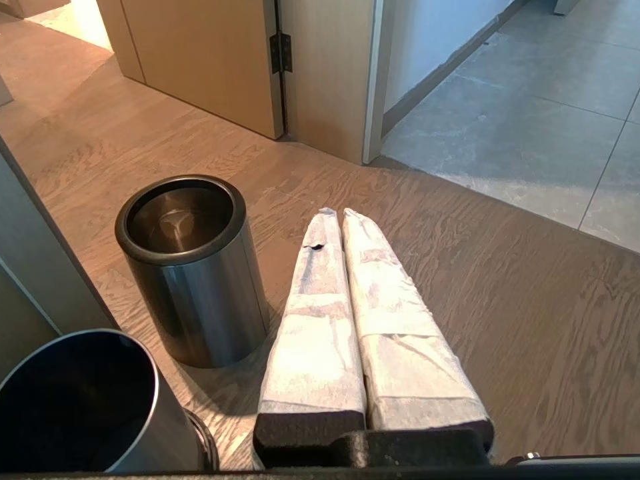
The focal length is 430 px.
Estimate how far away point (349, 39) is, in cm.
104.3
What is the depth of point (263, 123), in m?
1.36
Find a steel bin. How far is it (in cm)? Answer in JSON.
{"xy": [187, 266], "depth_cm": 64.0}
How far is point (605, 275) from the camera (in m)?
0.98
